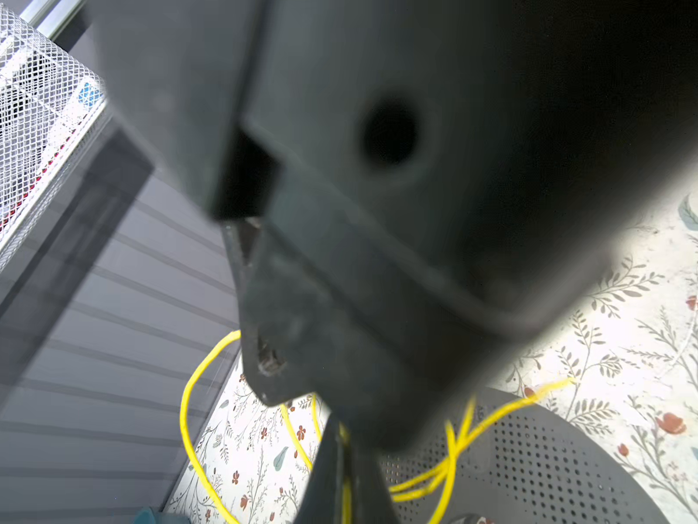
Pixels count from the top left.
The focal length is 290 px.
Query: Find the depth of pixel (159,188).
A: 70.2 centimeters B: 49.5 centimeters
Result: B
Query: Now determine: pixel (112,273) or pixel (668,209), which is farther from the camera?
A: pixel (668,209) B: pixel (112,273)
Result: B
Query: Guess how far pixel (66,414) is from the lens.
A: 44.6 centimeters B: 94.0 centimeters
Result: A
Query: Compute the depth of pixel (633,491) in camera coordinates.
A: 15.0 centimeters B: 25.2 centimeters
Result: A
